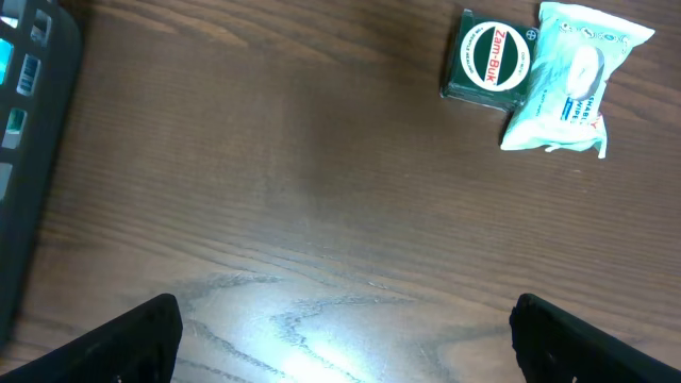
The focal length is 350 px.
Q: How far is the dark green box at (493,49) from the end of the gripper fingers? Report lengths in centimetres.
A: About 25.4 cm
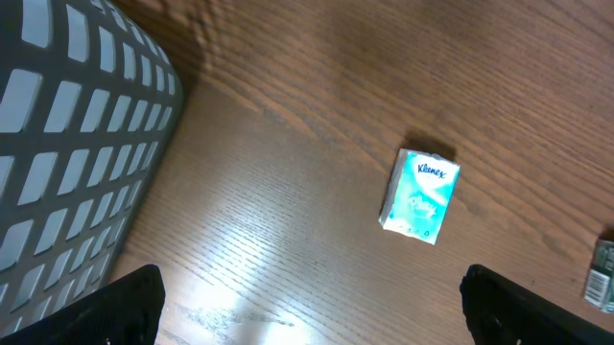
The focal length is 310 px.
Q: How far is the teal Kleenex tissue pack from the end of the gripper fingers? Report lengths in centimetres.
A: About 20.7 cm
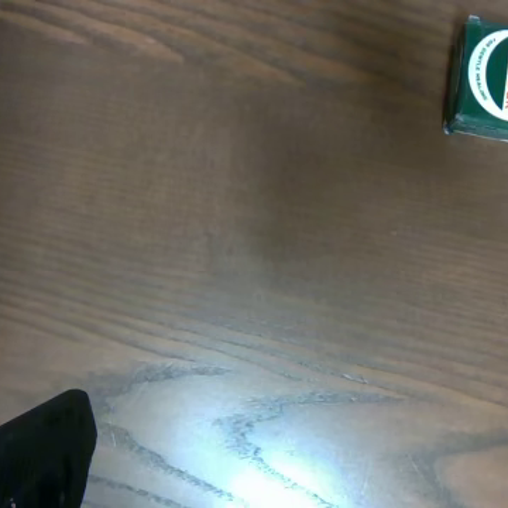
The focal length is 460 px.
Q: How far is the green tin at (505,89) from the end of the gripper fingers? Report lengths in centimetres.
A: About 24.2 cm
